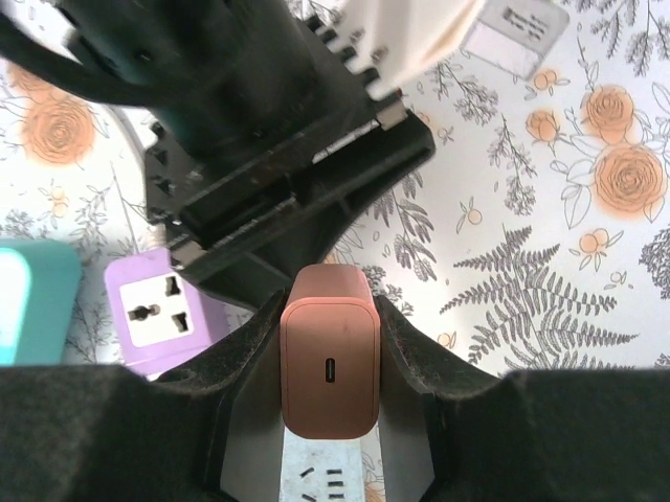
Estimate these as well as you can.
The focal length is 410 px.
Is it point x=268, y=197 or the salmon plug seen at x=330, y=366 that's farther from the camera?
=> Point x=268, y=197.
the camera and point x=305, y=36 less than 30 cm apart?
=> Yes.
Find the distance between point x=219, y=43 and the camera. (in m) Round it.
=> Approximately 0.11 m.
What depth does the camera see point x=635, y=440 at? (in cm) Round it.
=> Approximately 3 cm.
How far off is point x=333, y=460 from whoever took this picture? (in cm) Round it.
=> Approximately 21 cm.
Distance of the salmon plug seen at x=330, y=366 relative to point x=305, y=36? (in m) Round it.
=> Approximately 0.12 m.
